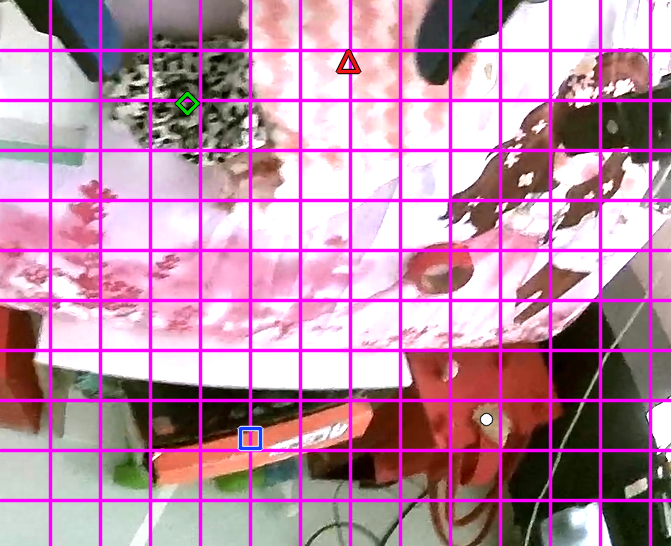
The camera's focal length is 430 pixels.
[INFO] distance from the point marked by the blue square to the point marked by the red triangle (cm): 33.8
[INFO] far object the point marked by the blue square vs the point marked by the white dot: point marked by the white dot
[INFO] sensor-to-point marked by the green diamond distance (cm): 16.9
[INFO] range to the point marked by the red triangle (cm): 15.0
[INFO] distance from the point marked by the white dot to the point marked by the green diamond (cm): 54.0
